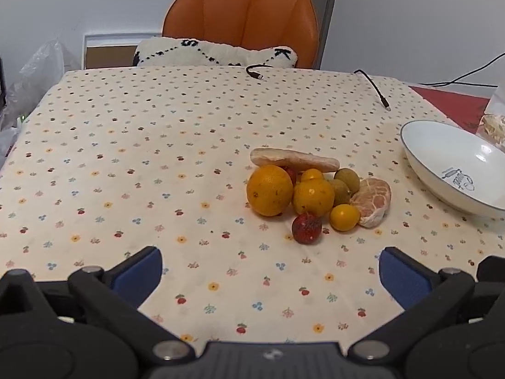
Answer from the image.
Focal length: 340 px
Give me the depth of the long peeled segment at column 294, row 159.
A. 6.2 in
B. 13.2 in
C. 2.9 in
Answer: B
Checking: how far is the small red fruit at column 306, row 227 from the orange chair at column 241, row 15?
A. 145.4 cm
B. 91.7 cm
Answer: B
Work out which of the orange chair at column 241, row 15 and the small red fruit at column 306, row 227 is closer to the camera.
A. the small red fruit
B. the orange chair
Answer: A
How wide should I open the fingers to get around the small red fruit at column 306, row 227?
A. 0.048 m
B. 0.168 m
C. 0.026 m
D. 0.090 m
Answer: C
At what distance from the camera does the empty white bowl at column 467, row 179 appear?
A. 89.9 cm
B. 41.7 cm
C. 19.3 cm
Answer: B
